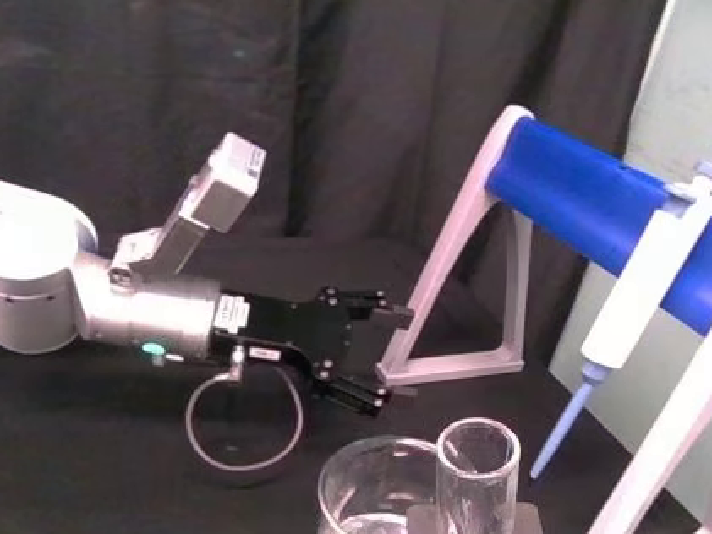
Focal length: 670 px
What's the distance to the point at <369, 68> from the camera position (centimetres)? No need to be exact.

87 cm

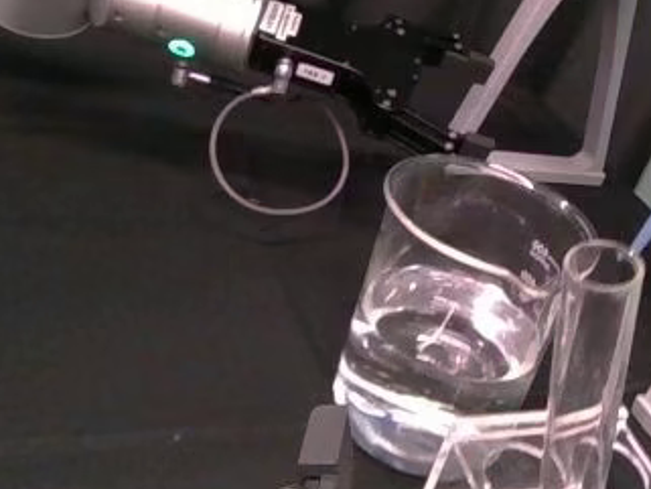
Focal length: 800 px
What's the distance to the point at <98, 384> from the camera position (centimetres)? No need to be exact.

38 cm

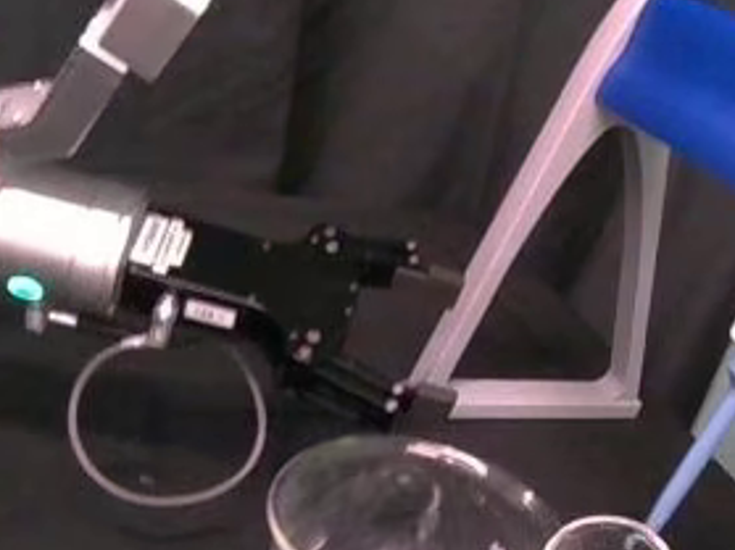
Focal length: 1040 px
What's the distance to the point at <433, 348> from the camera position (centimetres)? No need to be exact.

61 cm

